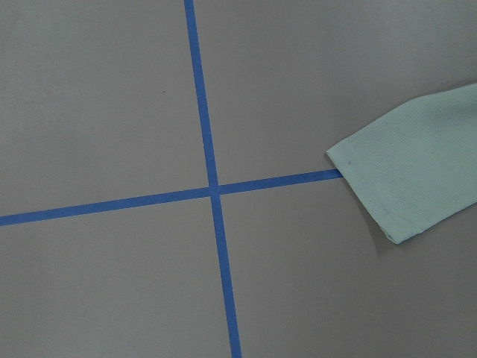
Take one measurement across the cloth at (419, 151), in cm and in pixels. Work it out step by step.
Physical span ≈ 12.3 cm
Edges: (396, 108), (453, 213)
Span in the image = sqrt((453 - 396)^2 + (213 - 108)^2) = 119 px
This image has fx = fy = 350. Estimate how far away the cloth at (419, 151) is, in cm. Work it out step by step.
Depth = focal length * physical span / span in the image = 350 * 12.3 / 119 = 36.2 cm
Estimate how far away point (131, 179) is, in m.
0.365
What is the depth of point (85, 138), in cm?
37.0
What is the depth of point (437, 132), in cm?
36.4
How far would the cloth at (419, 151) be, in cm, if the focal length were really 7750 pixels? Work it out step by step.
Depth = focal length * physical span / span in the image = 7750 * 12.3 / 119 = 801.1 cm
